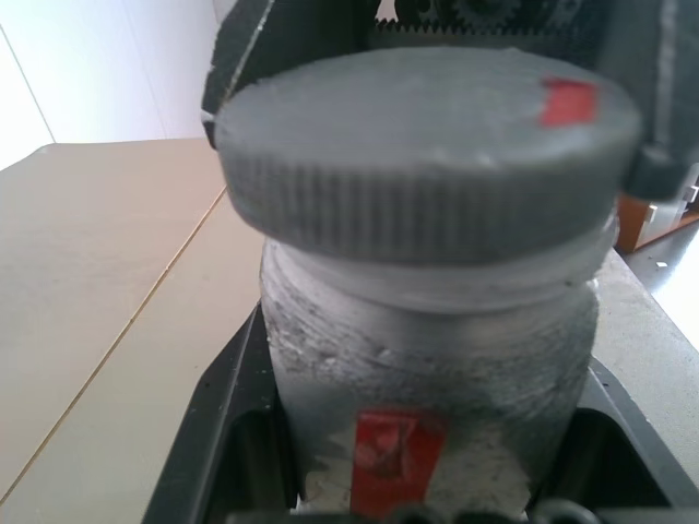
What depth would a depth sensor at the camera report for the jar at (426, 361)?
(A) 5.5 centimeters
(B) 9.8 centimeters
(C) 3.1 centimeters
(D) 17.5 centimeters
(A) 5.5 centimeters
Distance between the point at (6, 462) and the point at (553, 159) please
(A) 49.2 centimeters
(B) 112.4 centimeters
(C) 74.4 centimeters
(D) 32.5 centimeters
(D) 32.5 centimeters
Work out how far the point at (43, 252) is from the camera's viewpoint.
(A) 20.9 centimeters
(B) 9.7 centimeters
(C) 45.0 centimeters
(C) 45.0 centimeters
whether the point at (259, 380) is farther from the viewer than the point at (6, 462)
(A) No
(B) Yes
(A) No
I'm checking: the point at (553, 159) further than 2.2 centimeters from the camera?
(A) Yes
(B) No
(A) Yes
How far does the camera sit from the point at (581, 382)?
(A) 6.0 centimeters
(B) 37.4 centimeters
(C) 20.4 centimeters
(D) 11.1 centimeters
(A) 6.0 centimeters
